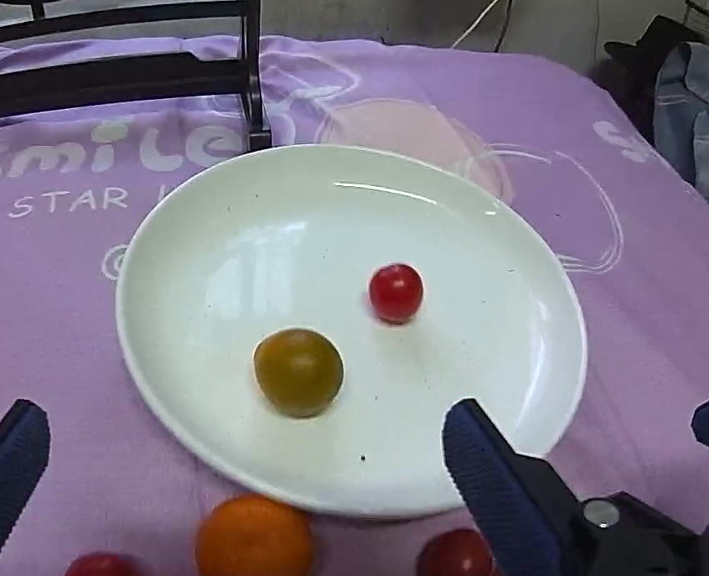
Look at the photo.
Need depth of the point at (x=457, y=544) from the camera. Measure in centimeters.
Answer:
19.5 centimeters
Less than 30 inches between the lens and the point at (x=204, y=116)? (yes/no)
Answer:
Yes
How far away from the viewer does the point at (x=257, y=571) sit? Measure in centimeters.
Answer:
16.6 centimeters
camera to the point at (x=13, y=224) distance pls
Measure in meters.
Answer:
0.288 meters
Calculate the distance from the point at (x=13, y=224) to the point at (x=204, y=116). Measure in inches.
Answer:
7.4 inches
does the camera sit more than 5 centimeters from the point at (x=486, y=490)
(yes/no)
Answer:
Yes
